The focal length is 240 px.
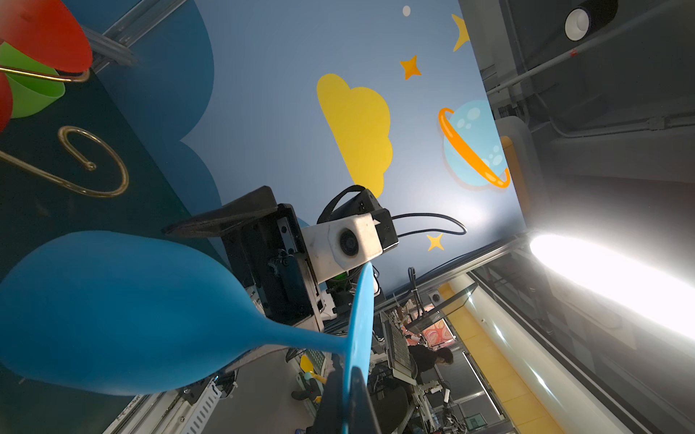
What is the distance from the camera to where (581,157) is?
213.6 cm

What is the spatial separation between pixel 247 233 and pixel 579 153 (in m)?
2.986

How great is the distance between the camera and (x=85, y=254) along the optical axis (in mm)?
119

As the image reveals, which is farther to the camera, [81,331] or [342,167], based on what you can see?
[342,167]

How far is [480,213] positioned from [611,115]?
2.606 meters

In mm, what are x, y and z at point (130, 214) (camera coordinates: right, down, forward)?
(-494, -61, 569)

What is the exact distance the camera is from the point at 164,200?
0.688m

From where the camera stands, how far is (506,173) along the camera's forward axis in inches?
29.65

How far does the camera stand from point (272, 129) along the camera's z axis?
0.727 metres

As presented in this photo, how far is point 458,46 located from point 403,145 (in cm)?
26.8

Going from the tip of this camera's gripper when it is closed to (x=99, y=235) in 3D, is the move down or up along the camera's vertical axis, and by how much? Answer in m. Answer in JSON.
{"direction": "up", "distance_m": 0.054}

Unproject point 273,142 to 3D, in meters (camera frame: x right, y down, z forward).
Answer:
(-0.208, -0.278, 0.738)

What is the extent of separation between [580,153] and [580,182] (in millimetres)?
322

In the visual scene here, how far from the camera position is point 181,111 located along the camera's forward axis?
717mm

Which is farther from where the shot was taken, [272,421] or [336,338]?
[272,421]

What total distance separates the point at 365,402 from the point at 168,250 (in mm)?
123

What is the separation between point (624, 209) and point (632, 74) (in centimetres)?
99.3

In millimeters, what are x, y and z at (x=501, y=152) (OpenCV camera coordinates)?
(481, -251, 735)

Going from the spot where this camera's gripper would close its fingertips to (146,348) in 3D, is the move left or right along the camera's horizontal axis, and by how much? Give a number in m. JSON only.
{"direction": "left", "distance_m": 0.087}

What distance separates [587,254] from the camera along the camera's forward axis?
1.764 feet

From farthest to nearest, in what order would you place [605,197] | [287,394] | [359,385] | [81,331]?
[605,197], [287,394], [81,331], [359,385]

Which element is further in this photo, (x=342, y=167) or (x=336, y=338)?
(x=342, y=167)

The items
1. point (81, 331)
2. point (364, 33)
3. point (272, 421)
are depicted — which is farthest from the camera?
point (272, 421)

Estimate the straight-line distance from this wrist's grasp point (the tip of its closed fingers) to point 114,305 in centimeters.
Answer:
10.4

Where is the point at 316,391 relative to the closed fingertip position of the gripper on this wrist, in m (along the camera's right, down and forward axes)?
(-0.092, 0.448, 0.781)

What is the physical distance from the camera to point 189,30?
65.8cm

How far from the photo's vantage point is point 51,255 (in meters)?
0.117
